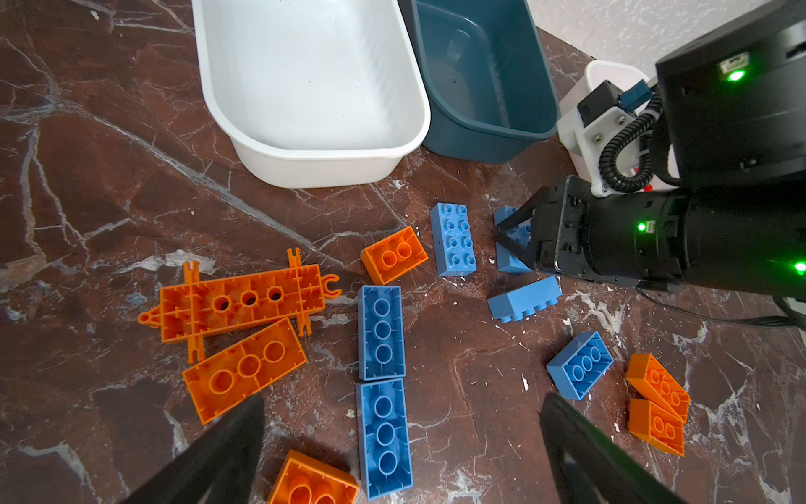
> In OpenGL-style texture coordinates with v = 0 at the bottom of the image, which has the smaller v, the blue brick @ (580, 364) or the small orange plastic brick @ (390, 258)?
the blue brick
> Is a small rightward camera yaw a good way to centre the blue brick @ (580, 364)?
yes
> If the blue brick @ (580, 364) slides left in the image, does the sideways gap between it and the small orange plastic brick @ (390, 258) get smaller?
yes
